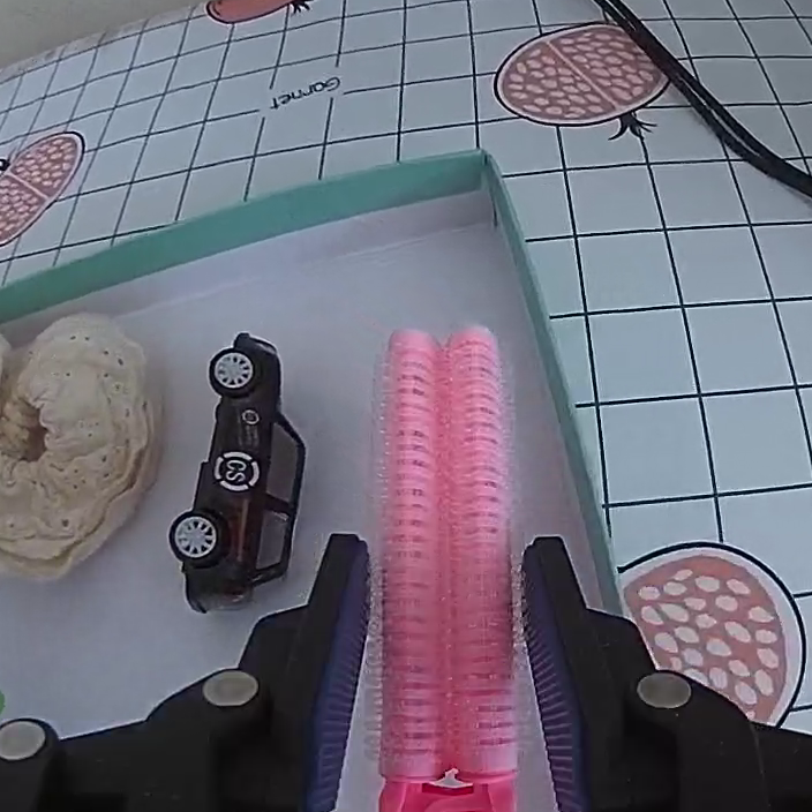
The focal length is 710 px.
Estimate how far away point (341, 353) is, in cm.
20.8
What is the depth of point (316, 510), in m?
0.186
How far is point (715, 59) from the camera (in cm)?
24.7
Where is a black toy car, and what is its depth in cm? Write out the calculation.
Pixel: (228, 542)
Endpoints: (201, 468), (300, 487)
Apparent span = sqrt((300 - 201)^2 + (487 - 468)^2) = 101 px
Actual span ≈ 2.4 cm
Distance = focal length * actual span / apparent span = 710 * 2.4 / 101 = 16.9 cm
